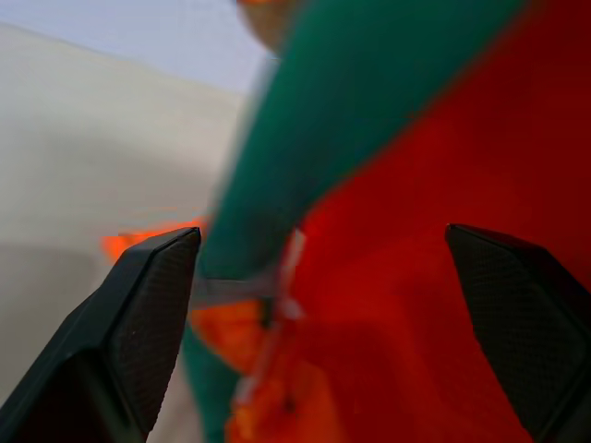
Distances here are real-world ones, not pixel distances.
distance from the spot at pixel 122,262 to the spot at pixel 508,374 is roughly 8.4 centimeters
The spot at pixel 182,266 and the spot at pixel 486,352 are 7.5 centimeters apart.
The scene depth at the spot at pixel 122,262 is 7.4 centimeters.
From the viewpoint of this photo, the spot at pixel 508,374 is 7.6 centimeters away.
The distance of the spot at pixel 163,271 from the spot at pixel 582,417 is about 8.0 centimeters.
From the lens, the spot at pixel 582,417 is about 6.0 centimeters away.
In this image, the depth of the spot at pixel 486,352 is roughly 8.4 centimeters.
